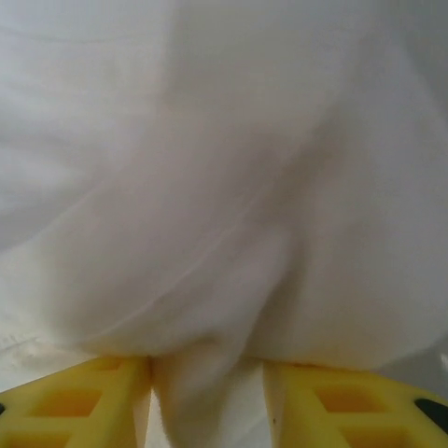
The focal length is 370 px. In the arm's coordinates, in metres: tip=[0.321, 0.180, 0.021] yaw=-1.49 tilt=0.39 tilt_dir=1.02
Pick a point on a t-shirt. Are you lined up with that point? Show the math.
T-shirt: at (215, 280)
Where the gripper would land: (206, 363)
Gap right in the image ≈ 0.003 m
Gap up in the image ≈ 0.024 m
Image right, in the arm's axes = (cos(yaw), sin(yaw)) = (cos(-1.49), sin(-1.49)) = (0.081, -0.997)
Image up, in the arm's axes = (-sin(yaw), cos(yaw)) = (0.997, 0.081)
Move = gap right · image right + gap up · image up = 0.003 · (0.081, -0.997) + 0.024 · (0.997, 0.081) = (0.024, -0.001) m
Target = tip + move = (0.321, 0.180) + (0.024, -0.001) = (0.345, 0.179) m
Length of the move = √(0.024² + (-0.001)²) = 0.024 m
Lined up (within 0.02 m)? 0.024 ≥ 0.02, so no
